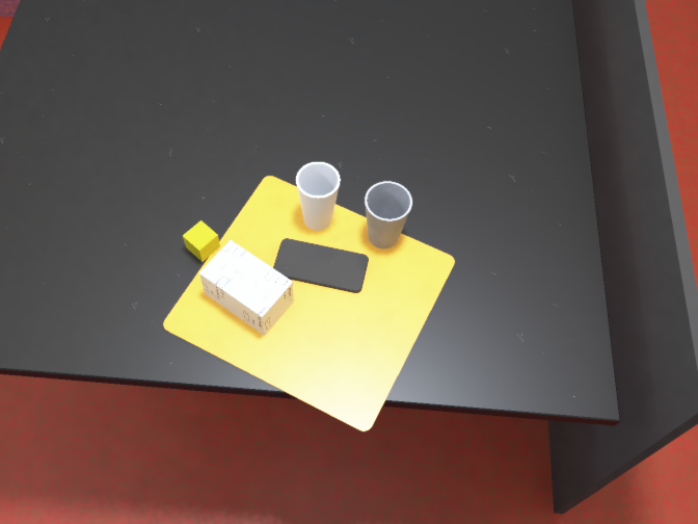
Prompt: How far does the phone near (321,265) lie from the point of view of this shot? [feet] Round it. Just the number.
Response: 4

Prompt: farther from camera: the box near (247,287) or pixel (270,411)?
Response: pixel (270,411)

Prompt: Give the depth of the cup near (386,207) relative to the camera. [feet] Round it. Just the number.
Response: 4

